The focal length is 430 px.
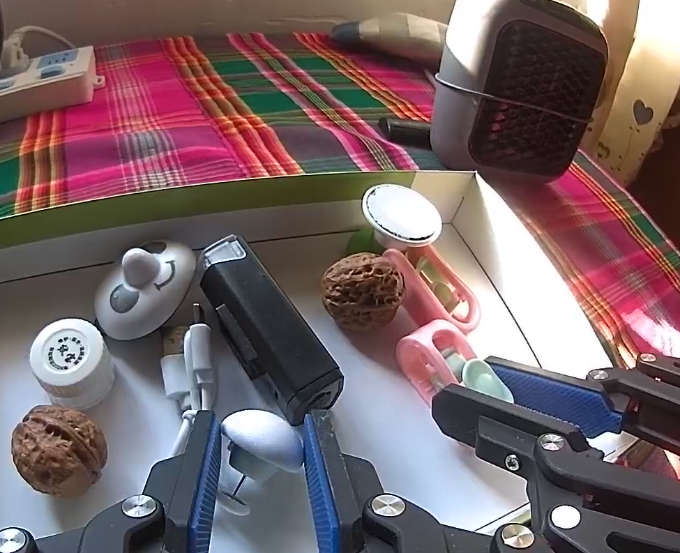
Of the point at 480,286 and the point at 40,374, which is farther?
the point at 480,286

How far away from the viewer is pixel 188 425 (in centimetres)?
12.2

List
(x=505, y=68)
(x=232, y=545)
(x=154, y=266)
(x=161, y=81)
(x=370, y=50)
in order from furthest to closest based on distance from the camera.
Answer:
1. (x=370, y=50)
2. (x=161, y=81)
3. (x=505, y=68)
4. (x=154, y=266)
5. (x=232, y=545)

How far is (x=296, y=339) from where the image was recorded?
5.08 inches

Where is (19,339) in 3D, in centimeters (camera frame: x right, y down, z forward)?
(-12.1, 2.2, 12.9)

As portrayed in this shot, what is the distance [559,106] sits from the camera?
0.23 metres

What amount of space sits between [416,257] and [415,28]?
328 mm

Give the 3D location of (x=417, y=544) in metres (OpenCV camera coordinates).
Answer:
(0.016, 0.047, 0.066)

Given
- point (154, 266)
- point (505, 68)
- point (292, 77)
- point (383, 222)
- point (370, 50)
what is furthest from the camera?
point (370, 50)

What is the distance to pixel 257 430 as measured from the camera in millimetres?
103

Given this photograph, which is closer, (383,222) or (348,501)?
(348,501)

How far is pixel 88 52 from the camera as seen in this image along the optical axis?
273 millimetres

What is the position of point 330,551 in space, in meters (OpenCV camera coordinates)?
(0.000, 0.051, 0.069)

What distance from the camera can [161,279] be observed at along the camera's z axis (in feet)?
0.45

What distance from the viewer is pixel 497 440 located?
11.3 cm

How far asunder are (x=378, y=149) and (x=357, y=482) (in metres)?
0.22

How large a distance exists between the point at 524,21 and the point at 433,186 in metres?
0.12

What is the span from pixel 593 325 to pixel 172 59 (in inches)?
15.16

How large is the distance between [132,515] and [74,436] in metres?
0.04

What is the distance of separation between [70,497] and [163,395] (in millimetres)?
49

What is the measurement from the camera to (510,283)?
0.637 feet

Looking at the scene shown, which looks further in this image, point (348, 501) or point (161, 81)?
point (161, 81)

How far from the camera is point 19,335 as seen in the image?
0.429ft
